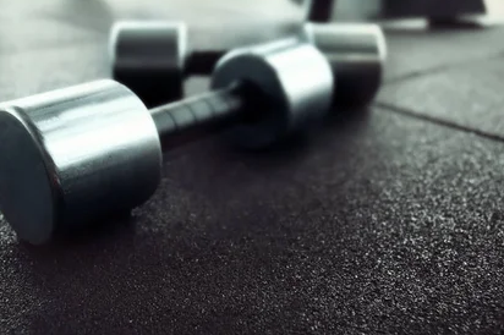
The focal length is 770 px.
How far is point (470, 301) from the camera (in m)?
0.536
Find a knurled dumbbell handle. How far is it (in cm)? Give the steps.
Position in the image: (198, 115)
Endpoints: (158, 130), (246, 98)
Apparent size = sqrt((246 - 158)**2 + (130 - 98)**2) = 94 px
Real size ~ 8.3 cm
Depth = focal length * real size / apparent size = 770 * 8.3 / 94 = 68.0 cm
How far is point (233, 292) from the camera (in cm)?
54.6
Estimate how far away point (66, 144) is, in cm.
54.6
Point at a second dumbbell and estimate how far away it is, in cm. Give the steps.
Position in the image: (175, 58)
Endpoints: (111, 58), (383, 60)
Apparent size = sqrt((383 - 111)**2 + (60 - 58)**2) = 272 px
Real size ~ 29.8 cm
Depth = focal length * real size / apparent size = 770 * 29.8 / 272 = 84.4 cm
